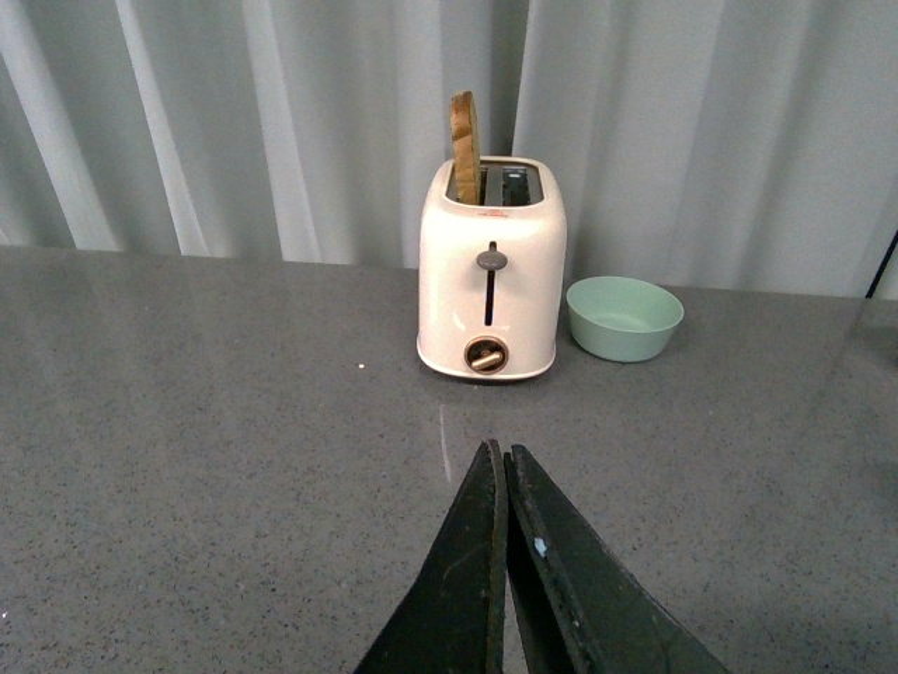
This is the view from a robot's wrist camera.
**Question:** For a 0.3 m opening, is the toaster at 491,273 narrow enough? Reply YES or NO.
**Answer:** YES

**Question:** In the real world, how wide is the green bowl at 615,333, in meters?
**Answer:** around 0.113 m

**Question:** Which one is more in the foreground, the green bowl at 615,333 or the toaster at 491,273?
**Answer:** the toaster

